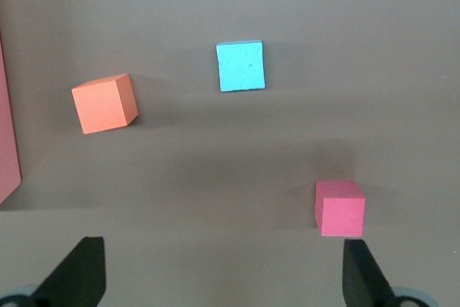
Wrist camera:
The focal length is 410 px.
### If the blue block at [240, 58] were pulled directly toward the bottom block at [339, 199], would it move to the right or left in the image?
right

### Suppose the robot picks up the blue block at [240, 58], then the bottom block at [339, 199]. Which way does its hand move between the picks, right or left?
right

